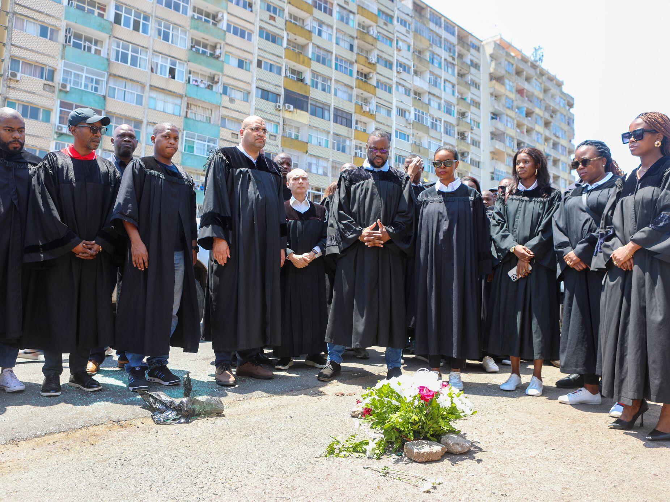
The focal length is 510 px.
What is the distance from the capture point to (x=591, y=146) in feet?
17.3

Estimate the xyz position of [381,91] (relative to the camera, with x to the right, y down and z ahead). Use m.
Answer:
(3.97, -13.63, 44.00)

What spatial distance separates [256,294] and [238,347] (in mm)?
554

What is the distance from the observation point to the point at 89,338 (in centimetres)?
464

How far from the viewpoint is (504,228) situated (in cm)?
568

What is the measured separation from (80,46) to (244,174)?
90.3 feet

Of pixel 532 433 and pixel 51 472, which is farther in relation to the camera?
pixel 532 433

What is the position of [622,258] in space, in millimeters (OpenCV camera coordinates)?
(2274, 60, 4074)

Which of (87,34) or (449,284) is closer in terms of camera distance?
(449,284)

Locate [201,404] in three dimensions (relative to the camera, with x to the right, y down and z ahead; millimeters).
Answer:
(-1029, 1184, 3975)

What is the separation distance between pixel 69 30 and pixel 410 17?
31.5 meters

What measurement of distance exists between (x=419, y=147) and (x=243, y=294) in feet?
144

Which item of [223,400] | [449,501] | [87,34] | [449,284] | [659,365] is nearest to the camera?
[449,501]

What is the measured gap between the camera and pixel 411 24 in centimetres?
4828

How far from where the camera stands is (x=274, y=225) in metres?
5.48

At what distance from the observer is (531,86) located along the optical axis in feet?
210

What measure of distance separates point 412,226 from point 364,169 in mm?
838

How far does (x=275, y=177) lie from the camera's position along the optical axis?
569cm

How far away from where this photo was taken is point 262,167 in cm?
563

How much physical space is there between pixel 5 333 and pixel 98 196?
144cm

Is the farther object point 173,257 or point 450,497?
point 173,257

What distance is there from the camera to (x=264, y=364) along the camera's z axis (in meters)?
6.23

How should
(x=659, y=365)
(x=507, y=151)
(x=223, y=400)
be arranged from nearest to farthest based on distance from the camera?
(x=659, y=365) < (x=223, y=400) < (x=507, y=151)
